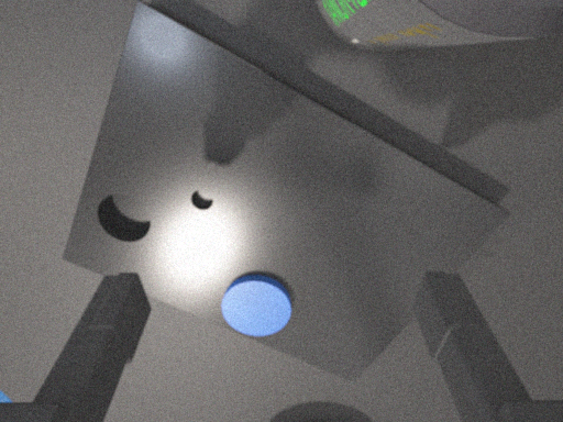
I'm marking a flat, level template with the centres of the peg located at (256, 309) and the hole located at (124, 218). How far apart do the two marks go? 10 centimeters
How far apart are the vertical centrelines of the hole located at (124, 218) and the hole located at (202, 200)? 5 centimeters
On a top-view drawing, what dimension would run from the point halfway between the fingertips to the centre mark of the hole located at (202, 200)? 5 centimeters
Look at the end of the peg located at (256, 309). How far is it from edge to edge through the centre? 4 centimeters
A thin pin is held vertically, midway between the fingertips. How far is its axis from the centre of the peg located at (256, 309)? 6 centimeters
